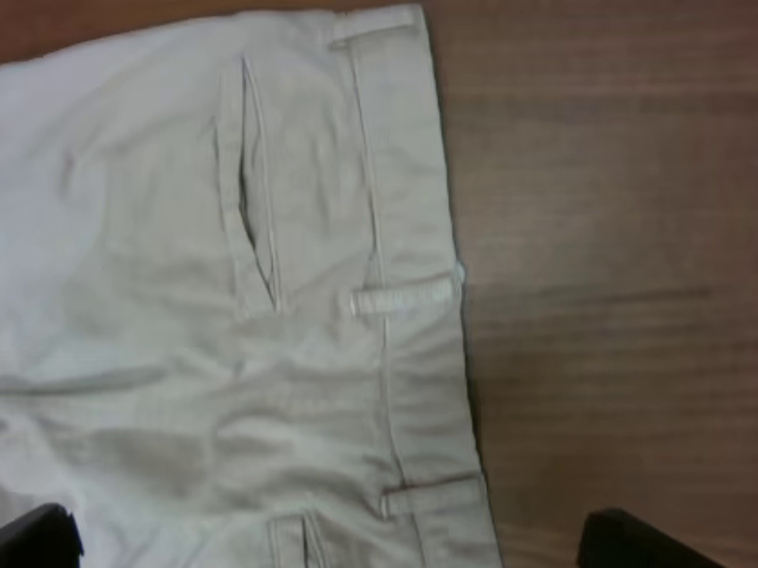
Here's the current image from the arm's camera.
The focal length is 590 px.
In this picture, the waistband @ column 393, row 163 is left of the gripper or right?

Hmm, right.

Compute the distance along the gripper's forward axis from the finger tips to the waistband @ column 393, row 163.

Around 25 cm forward.

